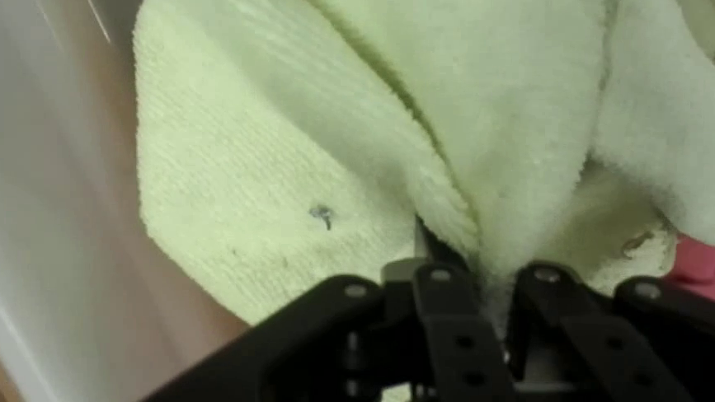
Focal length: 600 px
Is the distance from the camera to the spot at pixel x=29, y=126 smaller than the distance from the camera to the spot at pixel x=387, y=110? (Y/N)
N
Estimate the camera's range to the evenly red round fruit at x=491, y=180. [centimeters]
Not visible
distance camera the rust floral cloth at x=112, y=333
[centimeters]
Rust floral cloth not found
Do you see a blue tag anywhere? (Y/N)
N
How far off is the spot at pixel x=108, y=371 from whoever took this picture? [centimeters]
Approximately 19 cm
